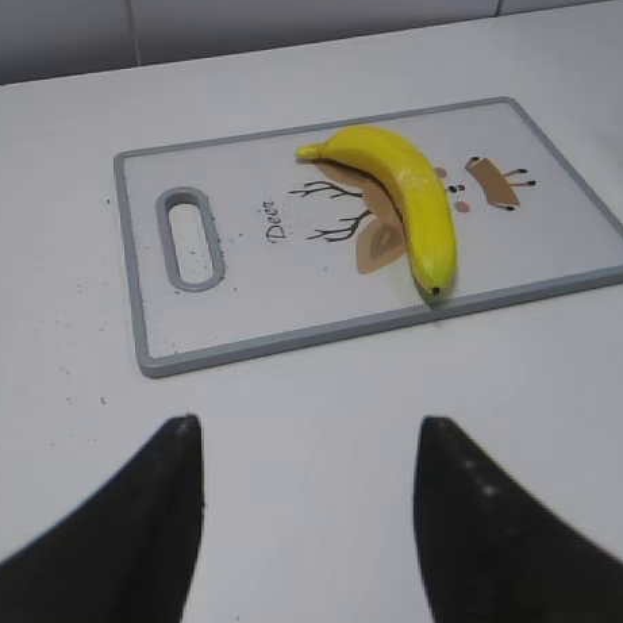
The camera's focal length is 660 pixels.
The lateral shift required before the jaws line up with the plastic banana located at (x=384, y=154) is 2.4 inches right.
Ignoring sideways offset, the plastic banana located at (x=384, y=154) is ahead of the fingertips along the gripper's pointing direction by 15.6 inches.
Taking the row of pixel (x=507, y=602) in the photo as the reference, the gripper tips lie above it.
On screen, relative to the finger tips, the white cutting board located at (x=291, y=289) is higher.
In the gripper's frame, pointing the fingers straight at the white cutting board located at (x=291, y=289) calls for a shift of 0.3 inches left and 3.3 inches down.
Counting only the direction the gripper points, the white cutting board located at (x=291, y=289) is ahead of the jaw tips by 12.4 inches.
